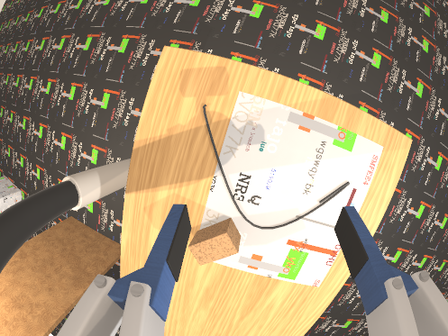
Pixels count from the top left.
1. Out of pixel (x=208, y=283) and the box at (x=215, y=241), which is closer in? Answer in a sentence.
Checking pixel (x=208, y=283) against the box at (x=215, y=241), the one with less depth is the box at (x=215, y=241).
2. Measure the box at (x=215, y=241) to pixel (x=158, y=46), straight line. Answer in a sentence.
The box at (x=215, y=241) and pixel (x=158, y=46) are 115 cm apart.
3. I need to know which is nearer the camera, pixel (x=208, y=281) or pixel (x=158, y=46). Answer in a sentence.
Pixel (x=208, y=281) and pixel (x=158, y=46) differ in depth, and the closer of them is pixel (x=208, y=281).
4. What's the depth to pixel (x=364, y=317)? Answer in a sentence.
In camera coordinates, pixel (x=364, y=317) has a depth of 114 cm.
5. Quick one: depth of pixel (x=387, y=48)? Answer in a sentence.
Pixel (x=387, y=48) is at a depth of 83 cm.
